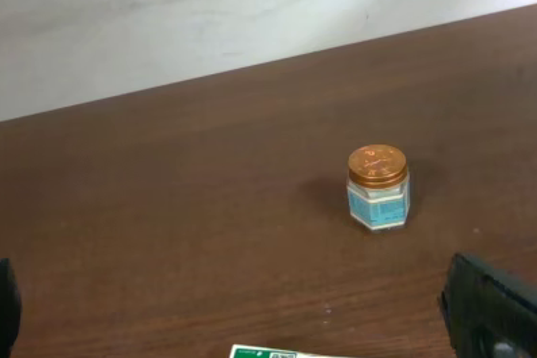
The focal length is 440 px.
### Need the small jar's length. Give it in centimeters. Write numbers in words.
six centimetres

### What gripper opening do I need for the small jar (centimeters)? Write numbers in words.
four centimetres

